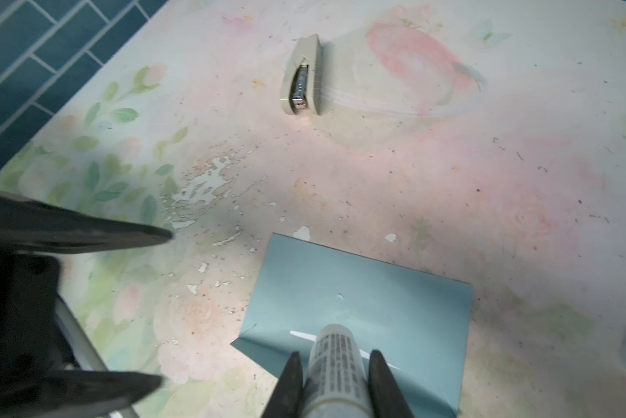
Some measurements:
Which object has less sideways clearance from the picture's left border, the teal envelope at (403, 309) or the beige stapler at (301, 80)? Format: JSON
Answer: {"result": "the beige stapler"}
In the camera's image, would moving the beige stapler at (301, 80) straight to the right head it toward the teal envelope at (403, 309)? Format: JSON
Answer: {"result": "yes"}
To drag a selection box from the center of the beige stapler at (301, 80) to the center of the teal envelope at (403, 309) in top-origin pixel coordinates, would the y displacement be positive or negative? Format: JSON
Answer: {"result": "positive"}
